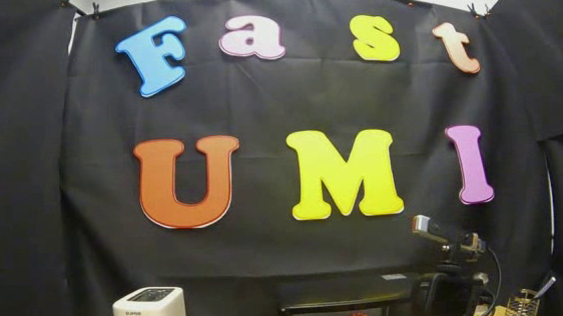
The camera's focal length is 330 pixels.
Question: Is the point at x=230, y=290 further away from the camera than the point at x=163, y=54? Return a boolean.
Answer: False

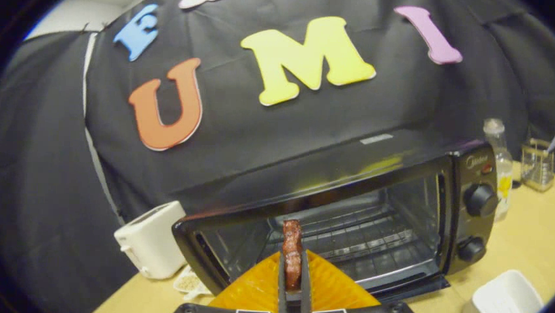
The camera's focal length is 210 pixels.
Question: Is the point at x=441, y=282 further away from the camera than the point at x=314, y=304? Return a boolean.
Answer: True

